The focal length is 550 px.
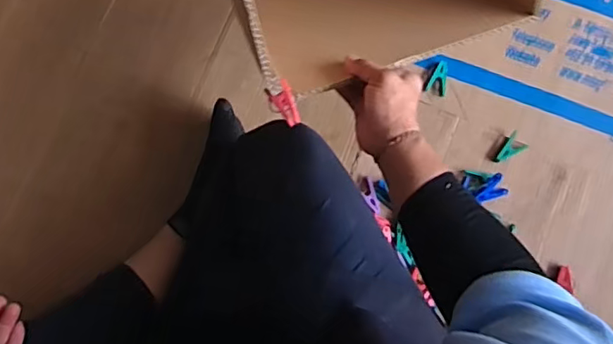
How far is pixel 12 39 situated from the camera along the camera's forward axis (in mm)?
800

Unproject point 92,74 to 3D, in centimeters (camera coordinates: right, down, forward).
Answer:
(-31.8, -14.7, 79.7)

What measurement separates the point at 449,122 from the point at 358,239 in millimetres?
278

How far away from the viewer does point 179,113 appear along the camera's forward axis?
2.579 feet

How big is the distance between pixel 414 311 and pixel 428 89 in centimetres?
35.2

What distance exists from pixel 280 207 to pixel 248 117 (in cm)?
25.1

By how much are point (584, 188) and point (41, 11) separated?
0.829 meters

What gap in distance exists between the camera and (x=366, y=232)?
625mm

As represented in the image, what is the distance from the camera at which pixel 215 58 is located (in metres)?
0.807

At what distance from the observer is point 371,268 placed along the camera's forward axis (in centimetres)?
60.1

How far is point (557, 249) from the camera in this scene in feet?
2.507

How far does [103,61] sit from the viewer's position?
803 mm

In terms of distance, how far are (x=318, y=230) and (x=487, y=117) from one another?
0.355 meters

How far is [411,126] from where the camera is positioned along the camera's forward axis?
1.707 ft

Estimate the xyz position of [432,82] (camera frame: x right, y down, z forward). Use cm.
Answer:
(18.4, -13.3, 80.7)

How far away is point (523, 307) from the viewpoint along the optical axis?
1.307 ft

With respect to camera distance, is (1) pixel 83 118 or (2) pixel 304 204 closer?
(2) pixel 304 204

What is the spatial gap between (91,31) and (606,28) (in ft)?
2.543

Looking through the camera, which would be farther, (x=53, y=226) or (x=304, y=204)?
(x=53, y=226)

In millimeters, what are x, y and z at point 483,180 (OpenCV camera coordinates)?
(240, 8, 773)
